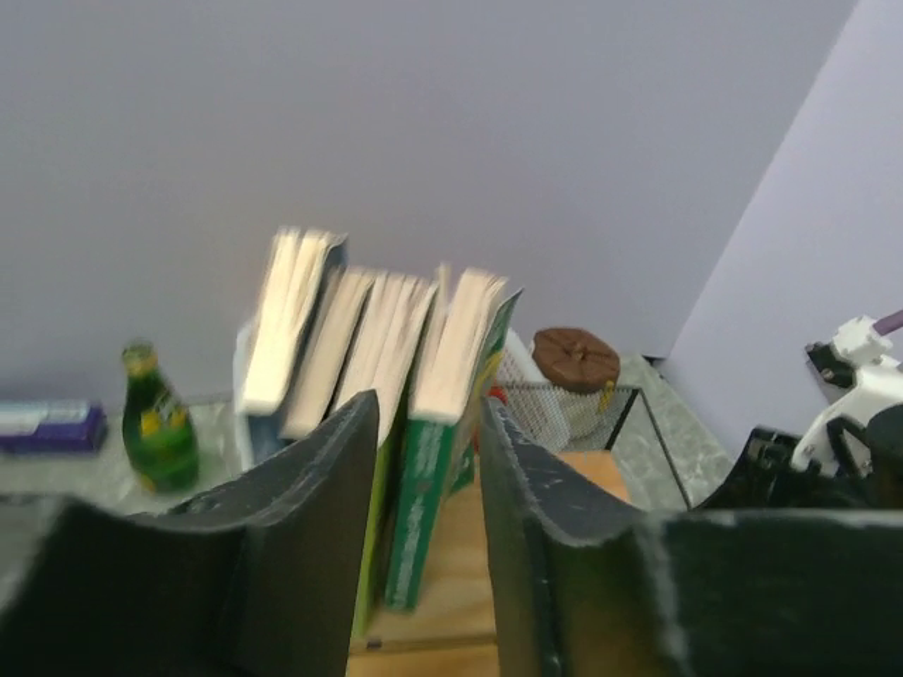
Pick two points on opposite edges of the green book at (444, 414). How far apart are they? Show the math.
True size: about 23.1 cm
Opposite edges: (391, 608), (484, 272)
Size in pixels = sqrt((484 - 391)^2 + (608 - 272)^2) = 349 px
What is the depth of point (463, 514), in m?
0.441
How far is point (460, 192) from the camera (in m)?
0.636
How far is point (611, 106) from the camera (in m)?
0.616
